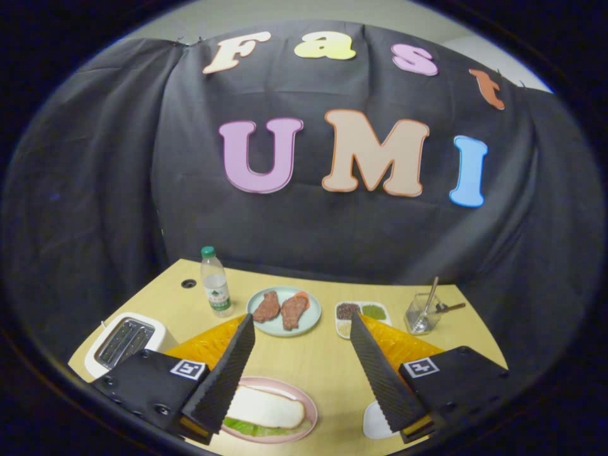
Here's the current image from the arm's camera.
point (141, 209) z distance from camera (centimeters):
68.5
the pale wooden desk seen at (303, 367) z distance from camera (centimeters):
35.2
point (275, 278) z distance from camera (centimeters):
71.6
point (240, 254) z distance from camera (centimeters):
83.7
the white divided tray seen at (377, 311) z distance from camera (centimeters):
52.9
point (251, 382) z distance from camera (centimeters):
27.6
